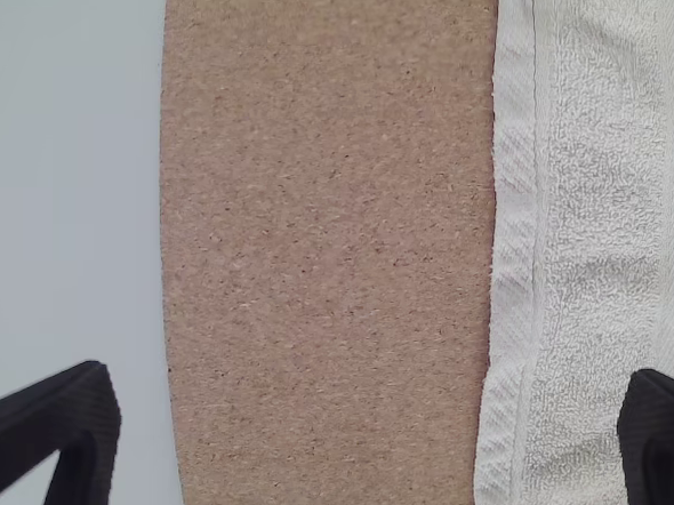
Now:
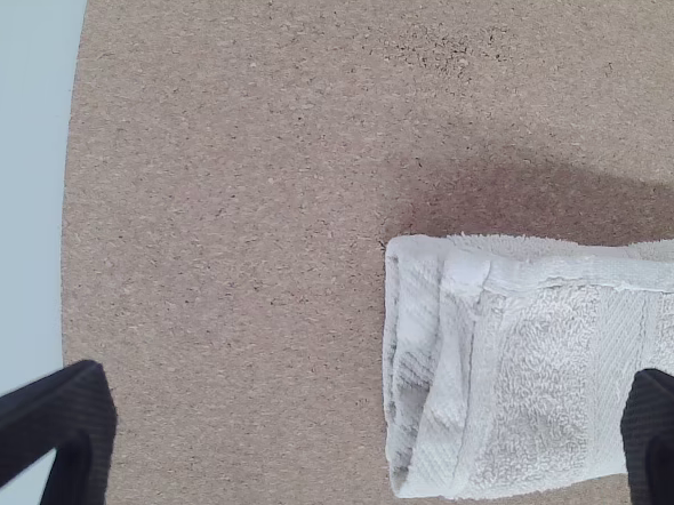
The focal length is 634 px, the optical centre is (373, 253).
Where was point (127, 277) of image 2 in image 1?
[236, 251]
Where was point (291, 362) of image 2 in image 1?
[418, 325]
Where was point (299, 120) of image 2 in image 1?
[408, 74]
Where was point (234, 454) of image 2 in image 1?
[360, 431]
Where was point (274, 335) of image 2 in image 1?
[399, 298]
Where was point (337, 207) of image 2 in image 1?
[455, 160]
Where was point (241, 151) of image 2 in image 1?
[351, 110]
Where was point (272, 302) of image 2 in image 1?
[395, 263]
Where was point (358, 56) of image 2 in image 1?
[459, 10]
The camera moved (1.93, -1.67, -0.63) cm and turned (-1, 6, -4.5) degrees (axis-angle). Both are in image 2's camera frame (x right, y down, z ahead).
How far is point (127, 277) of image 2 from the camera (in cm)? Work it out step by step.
In image 1: (236, 251)
Lens distortion: too large to triangulate
Depth by eye ≈ 20.1 cm
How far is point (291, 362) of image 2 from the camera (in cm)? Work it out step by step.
In image 1: (418, 325)
Lens distortion: small
Corrected for the turn = (418, 325) rotated by (1, -6, 4.5) degrees = (346, 314)
Shift in x = 346 - 291 = 55 px
Pixels from centre = 346 - 373 = -27 px
Depth = (focal length * move right - pixels from centre * move ahead) / shift = (634 * 1.93 - (-27) * (-0.63)) / 55 = (1223.62 - 17.01) / 55 = 1206.61 / 55 = 21.9 cm
